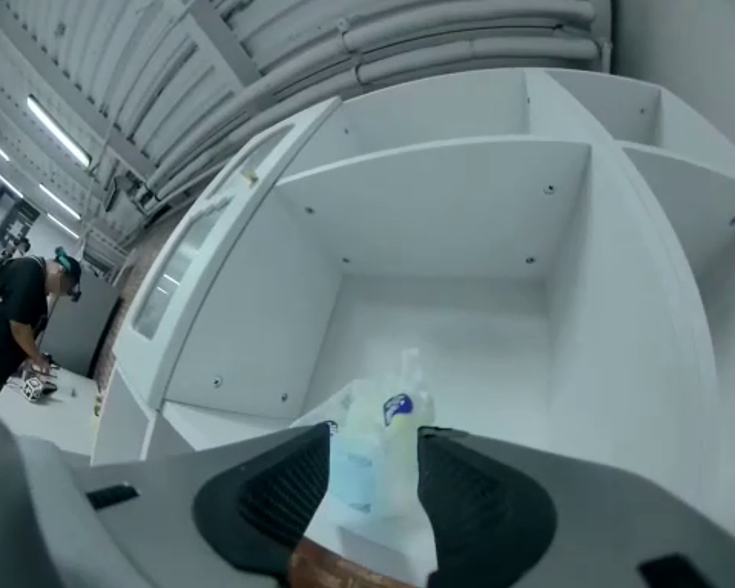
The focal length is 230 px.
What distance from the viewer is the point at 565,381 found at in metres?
0.208

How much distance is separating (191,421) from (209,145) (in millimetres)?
1883

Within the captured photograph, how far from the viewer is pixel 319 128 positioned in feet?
1.294

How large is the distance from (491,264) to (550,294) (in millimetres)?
101

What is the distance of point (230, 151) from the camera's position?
4.205 feet

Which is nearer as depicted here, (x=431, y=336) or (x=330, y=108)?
(x=431, y=336)

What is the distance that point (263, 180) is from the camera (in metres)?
0.299

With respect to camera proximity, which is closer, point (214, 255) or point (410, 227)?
point (214, 255)

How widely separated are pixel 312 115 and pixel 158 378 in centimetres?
51.0

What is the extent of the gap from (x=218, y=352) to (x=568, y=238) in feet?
1.465

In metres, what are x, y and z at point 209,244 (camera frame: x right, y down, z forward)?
(-0.199, -0.065, 0.260)

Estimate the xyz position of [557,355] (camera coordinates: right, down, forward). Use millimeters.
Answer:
(249, 75, 245)

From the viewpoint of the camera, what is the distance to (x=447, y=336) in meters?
0.352

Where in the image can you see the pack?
(375, 461)

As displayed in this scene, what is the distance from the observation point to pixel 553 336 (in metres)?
0.270

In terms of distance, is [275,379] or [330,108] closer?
[275,379]

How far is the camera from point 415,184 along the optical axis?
26.0 centimetres

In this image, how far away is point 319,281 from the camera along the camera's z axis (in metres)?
0.421

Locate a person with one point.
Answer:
(14, 317)
